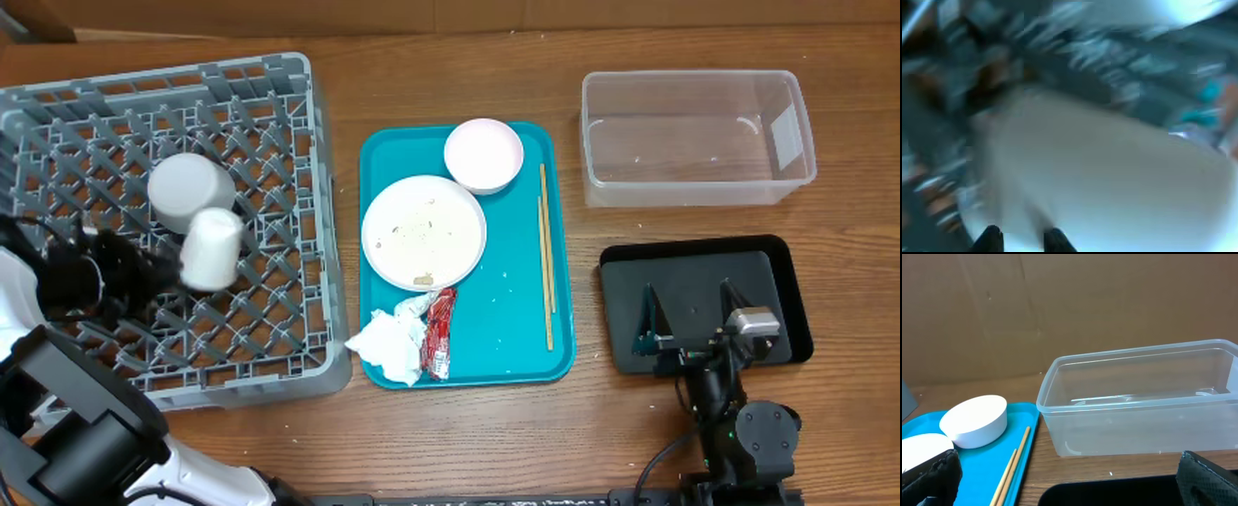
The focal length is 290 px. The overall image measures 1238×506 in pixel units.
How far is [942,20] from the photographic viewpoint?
0.440ft

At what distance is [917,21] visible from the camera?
0.414 feet

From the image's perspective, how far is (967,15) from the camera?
0.140 meters

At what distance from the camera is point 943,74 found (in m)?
0.146

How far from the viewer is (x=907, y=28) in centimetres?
12.3

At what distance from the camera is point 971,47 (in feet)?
0.491

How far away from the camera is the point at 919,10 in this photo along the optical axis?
0.408ft
